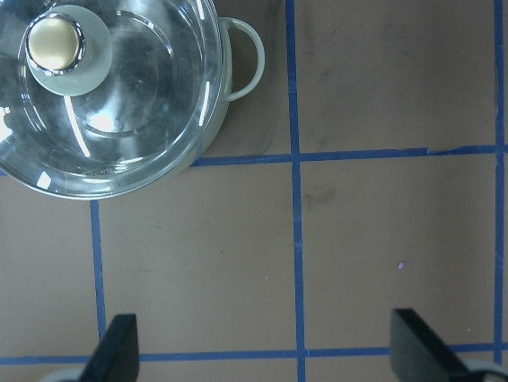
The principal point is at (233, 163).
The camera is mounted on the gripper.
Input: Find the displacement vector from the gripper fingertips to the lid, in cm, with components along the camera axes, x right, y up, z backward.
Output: (-11.8, 13.2, -14.3)
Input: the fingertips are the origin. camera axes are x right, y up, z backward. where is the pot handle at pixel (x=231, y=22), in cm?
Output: (-1.3, 18.1, -19.9)
